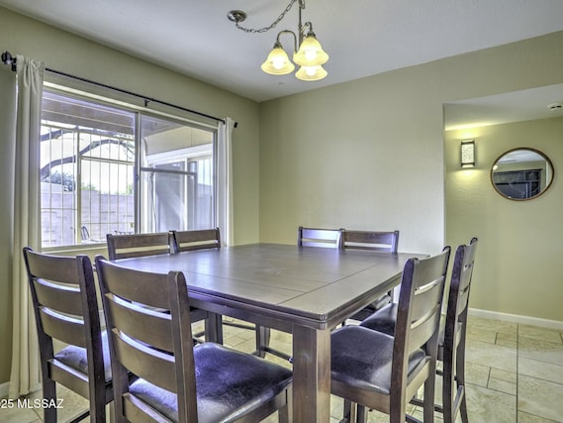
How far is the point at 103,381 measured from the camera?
1.13 metres

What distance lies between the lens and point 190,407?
831 mm

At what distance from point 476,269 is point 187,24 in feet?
11.9

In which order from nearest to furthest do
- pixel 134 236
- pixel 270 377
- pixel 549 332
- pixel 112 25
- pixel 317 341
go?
pixel 317 341 < pixel 270 377 < pixel 134 236 < pixel 112 25 < pixel 549 332

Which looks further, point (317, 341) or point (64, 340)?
point (64, 340)

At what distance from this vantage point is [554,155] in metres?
2.97

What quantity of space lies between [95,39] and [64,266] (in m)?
2.19

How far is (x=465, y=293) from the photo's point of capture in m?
1.47

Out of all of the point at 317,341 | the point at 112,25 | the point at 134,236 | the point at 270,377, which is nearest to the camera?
the point at 317,341

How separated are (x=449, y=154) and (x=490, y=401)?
251 cm

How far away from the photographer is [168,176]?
3.22 m

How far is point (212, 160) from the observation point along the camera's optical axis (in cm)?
364

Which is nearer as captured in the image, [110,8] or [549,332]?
[110,8]

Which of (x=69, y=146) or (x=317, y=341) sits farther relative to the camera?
(x=69, y=146)

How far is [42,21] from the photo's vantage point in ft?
7.54

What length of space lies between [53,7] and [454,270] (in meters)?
2.85

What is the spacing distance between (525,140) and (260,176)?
2952 millimetres

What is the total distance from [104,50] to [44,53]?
1.49 feet

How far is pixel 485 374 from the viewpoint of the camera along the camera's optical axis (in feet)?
7.13

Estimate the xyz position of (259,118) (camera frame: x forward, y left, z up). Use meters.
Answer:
(4.15, 0.28, 1.22)

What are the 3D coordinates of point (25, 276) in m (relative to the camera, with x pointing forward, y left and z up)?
(2.11, 1.65, -0.42)

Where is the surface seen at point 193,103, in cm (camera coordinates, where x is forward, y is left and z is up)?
(334, 92, 113)

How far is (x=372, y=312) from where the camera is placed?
1988 mm
